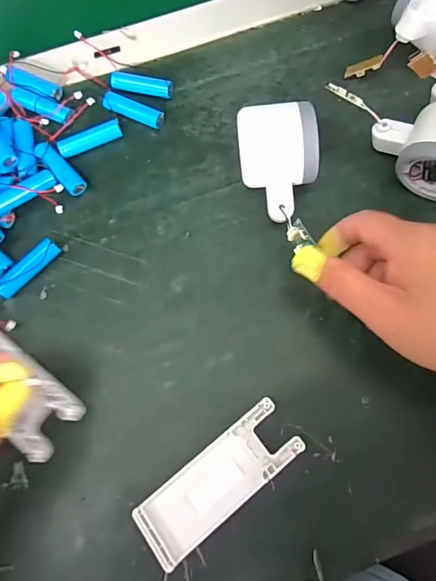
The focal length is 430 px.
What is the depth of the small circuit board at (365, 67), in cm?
36.5
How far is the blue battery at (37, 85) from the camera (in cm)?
36.3
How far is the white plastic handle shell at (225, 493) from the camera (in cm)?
27.2
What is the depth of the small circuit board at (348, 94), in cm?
31.1
